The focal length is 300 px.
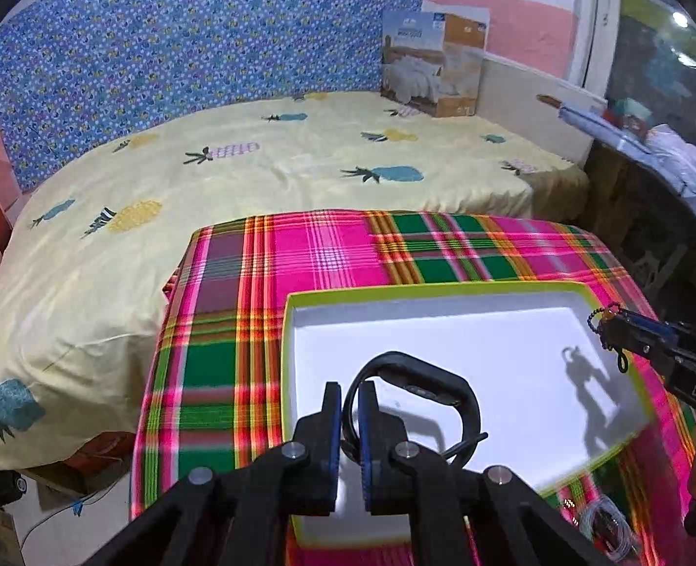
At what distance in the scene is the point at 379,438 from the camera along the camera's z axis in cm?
7.7

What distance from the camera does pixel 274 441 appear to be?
0.153 meters

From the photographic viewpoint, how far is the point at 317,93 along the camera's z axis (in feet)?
3.910

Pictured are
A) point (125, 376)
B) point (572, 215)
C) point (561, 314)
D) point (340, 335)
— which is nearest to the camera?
point (340, 335)

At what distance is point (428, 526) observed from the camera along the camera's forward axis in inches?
1.71

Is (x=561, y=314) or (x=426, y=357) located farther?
(x=561, y=314)

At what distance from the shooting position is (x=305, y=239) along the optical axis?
28.9 centimetres

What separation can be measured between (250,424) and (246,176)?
0.524m

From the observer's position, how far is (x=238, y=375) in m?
0.181

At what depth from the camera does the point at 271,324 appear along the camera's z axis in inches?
8.48

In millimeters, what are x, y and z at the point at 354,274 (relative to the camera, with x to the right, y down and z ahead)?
(6, -7, 259)

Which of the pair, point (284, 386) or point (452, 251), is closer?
point (284, 386)

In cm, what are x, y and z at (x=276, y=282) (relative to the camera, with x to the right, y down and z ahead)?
(-5.9, -0.1, 24.5)

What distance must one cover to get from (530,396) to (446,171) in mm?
587

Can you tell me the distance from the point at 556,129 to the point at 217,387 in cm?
144.4

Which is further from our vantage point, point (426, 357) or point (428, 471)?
point (426, 357)

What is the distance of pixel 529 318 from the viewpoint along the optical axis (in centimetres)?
23.4

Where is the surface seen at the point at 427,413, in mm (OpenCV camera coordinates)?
(50, 81, 170)

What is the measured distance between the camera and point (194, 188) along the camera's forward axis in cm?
52.5

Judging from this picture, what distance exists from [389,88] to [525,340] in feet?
4.868

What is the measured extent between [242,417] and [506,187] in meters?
0.724

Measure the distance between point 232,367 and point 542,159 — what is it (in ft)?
3.894

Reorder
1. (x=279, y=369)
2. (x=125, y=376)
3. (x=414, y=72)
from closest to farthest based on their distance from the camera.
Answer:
1. (x=279, y=369)
2. (x=125, y=376)
3. (x=414, y=72)
